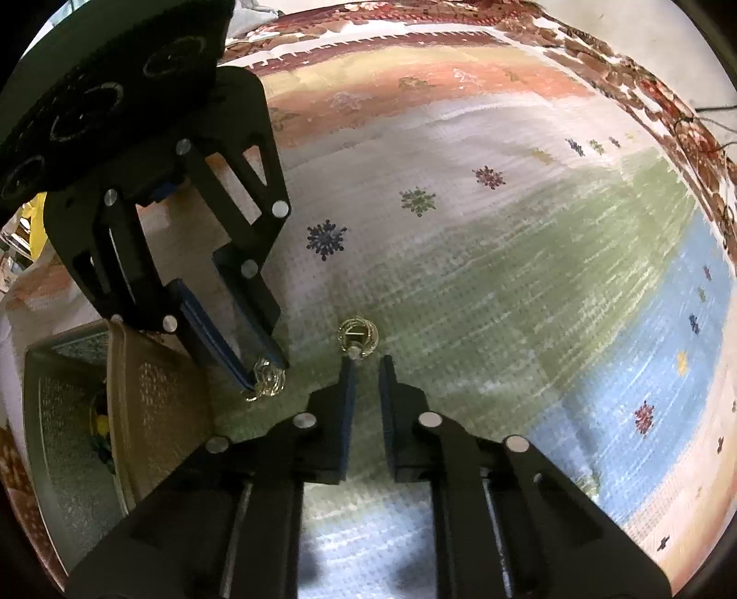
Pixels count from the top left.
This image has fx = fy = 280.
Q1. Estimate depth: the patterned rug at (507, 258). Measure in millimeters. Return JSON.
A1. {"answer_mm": 139}

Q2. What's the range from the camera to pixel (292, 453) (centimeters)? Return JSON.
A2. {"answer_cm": 6.6}

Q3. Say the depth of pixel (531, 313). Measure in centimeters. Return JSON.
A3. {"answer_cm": 12.6}

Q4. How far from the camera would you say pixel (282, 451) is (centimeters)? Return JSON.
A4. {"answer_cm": 6.5}

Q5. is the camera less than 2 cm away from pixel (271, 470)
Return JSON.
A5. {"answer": false}

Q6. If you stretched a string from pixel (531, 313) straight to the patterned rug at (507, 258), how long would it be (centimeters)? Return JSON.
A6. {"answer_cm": 3.3}

